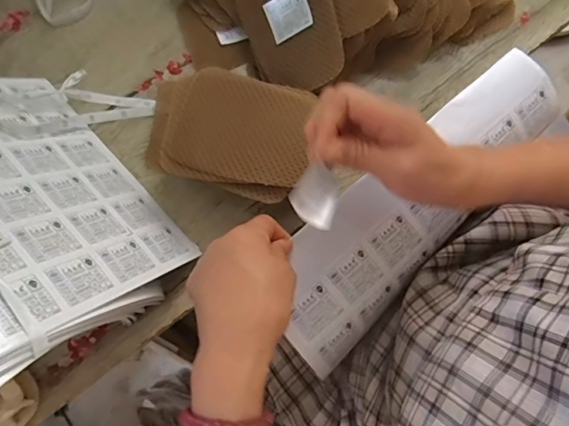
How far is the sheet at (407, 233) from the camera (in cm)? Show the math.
Edges: (531, 59), (284, 336)
Physical span ≈ 32.5 cm
Span in the image = √((531 − 284)² + (336 − 59)²) = 371 px
Focal length ≈ 470 px
Distance = focal length × physical span ÷ span in the image = 470 × 32.5 ÷ 371 = 41.2 cm
